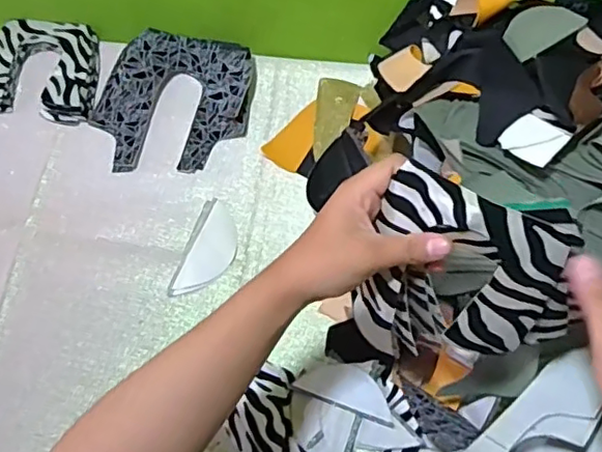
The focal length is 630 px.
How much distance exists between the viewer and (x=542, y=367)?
527mm

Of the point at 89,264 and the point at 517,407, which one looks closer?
the point at 517,407

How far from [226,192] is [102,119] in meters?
0.19

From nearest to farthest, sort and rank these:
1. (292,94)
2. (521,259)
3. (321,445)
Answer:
(521,259) → (321,445) → (292,94)

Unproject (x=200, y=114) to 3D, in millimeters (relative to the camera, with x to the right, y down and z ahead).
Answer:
(-124, -137, 761)

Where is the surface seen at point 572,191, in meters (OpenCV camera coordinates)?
(0.235, -0.030, 0.548)

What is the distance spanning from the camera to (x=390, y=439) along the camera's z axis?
608 mm

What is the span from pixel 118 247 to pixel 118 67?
0.771ft

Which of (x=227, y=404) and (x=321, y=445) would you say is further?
(x=321, y=445)

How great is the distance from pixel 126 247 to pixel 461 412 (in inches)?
15.75

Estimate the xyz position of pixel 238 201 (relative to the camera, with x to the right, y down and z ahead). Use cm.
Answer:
(-7.3, -2.9, 72.6)

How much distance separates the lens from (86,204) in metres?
0.74

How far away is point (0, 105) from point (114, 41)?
172mm

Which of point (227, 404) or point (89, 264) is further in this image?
point (89, 264)

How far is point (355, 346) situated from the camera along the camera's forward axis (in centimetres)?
64.4

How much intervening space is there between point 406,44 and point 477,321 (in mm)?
379

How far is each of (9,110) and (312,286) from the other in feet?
1.84

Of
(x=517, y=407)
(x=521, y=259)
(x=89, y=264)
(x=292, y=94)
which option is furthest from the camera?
(x=292, y=94)

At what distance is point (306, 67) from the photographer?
0.80 metres

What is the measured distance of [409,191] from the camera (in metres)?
0.40

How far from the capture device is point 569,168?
54.5cm

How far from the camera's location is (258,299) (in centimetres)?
41.3

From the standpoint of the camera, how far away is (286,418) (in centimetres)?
62.2
